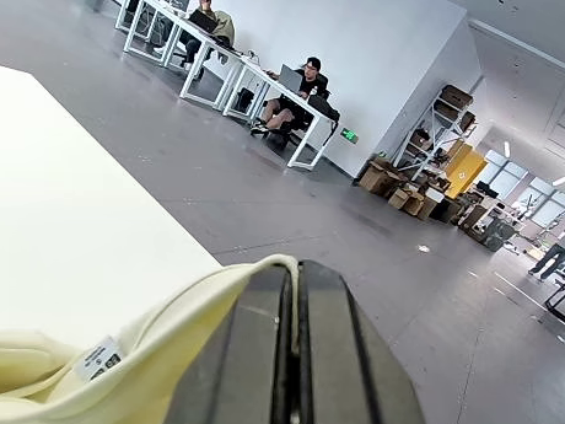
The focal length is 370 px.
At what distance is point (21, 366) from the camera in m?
0.248

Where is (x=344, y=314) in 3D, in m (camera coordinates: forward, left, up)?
(0.070, -0.012, -0.020)

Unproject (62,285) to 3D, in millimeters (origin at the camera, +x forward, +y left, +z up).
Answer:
(367, 214, -72)

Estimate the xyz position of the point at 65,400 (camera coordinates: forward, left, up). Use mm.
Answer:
(133, 79, -68)

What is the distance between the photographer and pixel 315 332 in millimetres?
66

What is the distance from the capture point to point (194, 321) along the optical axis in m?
0.105

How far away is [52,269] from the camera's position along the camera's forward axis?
0.379 m

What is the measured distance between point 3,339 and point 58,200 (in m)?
0.271

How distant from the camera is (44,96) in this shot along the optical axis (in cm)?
73.7

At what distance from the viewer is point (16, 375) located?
0.246m

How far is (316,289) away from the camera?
0.250 feet

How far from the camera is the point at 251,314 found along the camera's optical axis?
0.235ft

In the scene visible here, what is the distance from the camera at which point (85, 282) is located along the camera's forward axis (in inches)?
15.25

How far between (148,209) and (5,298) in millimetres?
268

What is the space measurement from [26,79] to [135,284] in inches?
22.73
